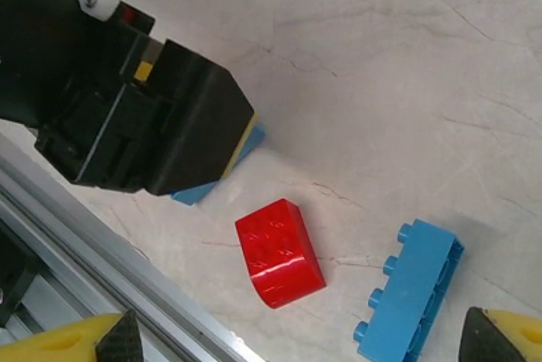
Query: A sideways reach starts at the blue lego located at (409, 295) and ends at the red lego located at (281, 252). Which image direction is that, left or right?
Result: left
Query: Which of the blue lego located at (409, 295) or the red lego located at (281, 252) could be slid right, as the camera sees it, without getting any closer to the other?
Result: the blue lego
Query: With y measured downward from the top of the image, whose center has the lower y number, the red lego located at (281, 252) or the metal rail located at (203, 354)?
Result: the red lego
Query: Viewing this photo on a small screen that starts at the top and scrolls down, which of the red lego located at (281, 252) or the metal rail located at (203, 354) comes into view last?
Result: the metal rail
